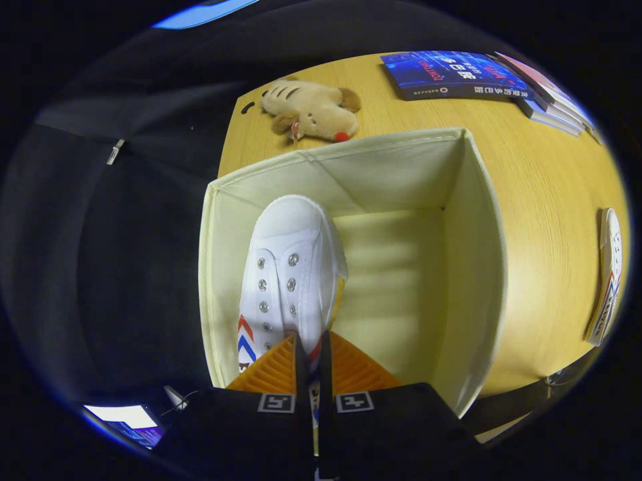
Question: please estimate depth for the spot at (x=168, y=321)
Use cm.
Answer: The distance between the lens and the spot at (x=168, y=321) is 64.0 centimetres.

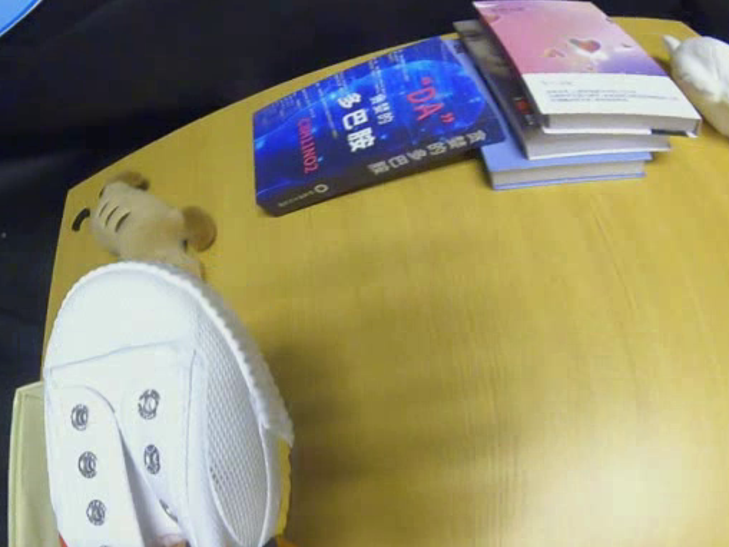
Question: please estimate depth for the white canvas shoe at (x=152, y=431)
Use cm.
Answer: The distance between the lens and the white canvas shoe at (x=152, y=431) is 11.9 centimetres.

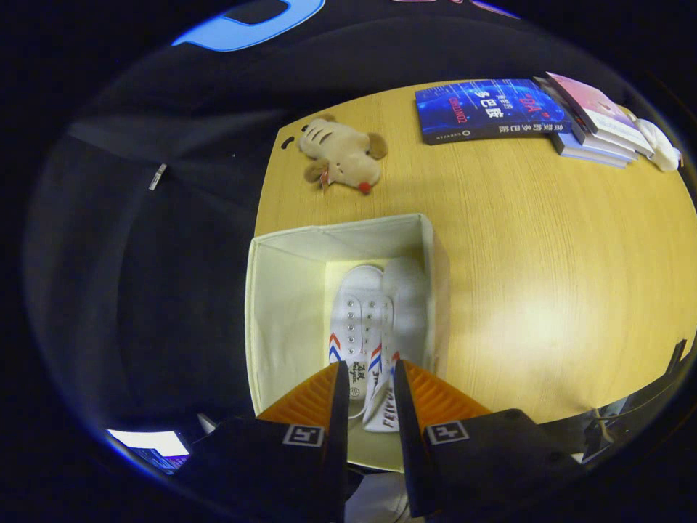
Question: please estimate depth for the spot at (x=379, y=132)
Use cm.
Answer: The distance between the lens and the spot at (x=379, y=132) is 42.8 centimetres.

